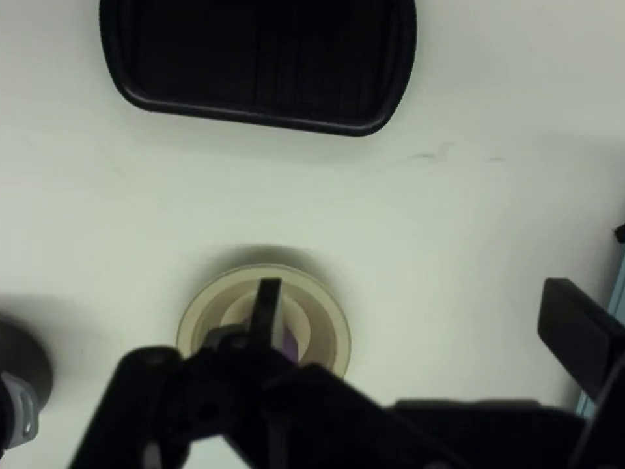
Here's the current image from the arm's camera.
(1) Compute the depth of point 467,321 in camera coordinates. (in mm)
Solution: Around 485 mm.
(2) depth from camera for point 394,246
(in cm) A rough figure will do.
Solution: Around 46 cm.
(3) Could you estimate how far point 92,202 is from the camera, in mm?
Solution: Around 433 mm.
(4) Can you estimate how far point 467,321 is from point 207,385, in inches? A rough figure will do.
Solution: Around 16 in.
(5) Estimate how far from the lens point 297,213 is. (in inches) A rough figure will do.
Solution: Around 18 in.
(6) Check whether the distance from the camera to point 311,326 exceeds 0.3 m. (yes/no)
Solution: Yes.
